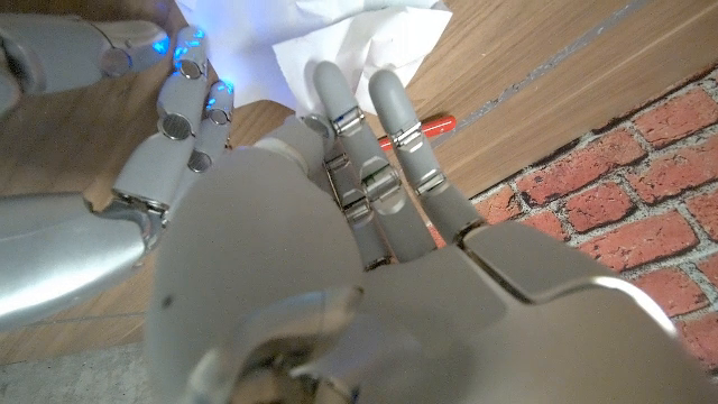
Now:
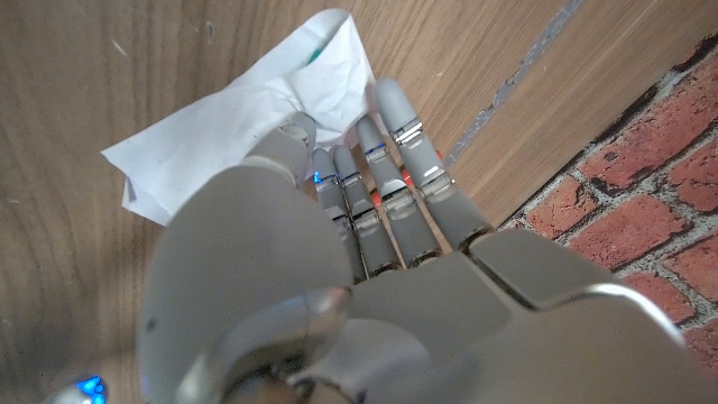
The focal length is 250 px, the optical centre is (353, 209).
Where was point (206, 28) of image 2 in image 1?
out of view
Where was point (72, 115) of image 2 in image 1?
out of view
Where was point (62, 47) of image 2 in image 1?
out of view
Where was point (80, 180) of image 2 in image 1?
out of view
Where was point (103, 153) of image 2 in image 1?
out of view
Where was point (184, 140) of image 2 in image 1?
out of view
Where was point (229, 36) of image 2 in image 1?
out of view
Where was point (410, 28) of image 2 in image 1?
out of view
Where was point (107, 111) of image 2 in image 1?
out of view
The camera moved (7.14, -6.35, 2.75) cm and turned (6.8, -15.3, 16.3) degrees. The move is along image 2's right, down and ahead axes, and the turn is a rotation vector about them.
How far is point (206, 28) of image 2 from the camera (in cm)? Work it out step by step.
In image 1: out of view, so can't triangulate
Estimated depth ≈ 10.5 cm
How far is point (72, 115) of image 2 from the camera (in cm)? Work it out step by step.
In image 1: out of view, so can't triangulate
Estimated depth ≈ 10.5 cm
